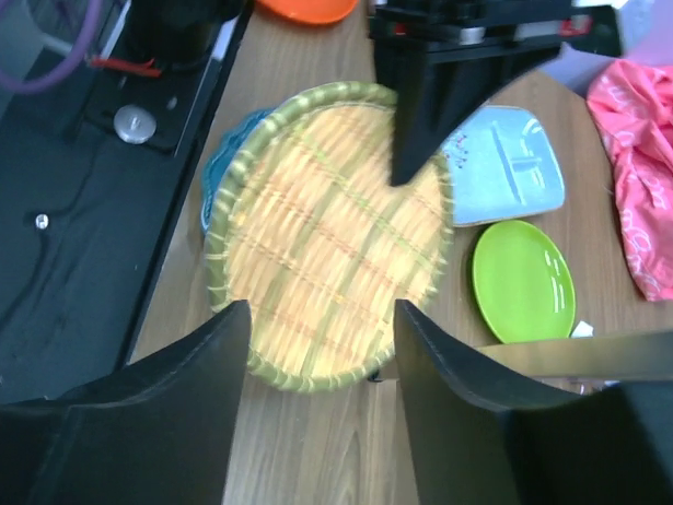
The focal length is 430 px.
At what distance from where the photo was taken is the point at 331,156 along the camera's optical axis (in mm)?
229

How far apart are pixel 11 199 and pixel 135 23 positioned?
157mm

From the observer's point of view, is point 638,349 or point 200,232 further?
point 200,232

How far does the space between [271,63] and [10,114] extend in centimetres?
21.9

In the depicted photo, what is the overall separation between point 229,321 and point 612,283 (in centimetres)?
58.9

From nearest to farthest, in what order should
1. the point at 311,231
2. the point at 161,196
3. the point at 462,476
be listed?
the point at 462,476
the point at 311,231
the point at 161,196

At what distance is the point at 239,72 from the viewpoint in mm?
395

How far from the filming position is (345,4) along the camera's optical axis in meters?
0.457

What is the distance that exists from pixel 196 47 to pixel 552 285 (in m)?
0.435

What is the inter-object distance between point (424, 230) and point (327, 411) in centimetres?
17.0

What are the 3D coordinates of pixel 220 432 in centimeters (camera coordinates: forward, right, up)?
(11.1, -3.0, -4.7)

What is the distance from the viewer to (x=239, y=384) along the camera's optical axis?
0.132m

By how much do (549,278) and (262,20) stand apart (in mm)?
415

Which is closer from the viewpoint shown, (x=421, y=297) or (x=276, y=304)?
(x=276, y=304)

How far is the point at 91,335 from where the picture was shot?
11.43 inches

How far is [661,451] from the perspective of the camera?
0.031 metres

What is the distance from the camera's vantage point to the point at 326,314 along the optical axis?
248 mm

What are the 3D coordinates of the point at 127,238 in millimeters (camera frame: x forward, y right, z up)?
(316, -154, 10)

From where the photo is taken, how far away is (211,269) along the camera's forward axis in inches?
7.83

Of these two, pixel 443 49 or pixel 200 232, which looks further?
pixel 200 232

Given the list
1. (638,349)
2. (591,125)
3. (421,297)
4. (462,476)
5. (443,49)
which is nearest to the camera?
(462,476)

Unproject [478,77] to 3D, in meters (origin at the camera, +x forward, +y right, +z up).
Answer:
(0.239, 0.080, 0.098)

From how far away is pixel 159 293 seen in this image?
31.6 centimetres
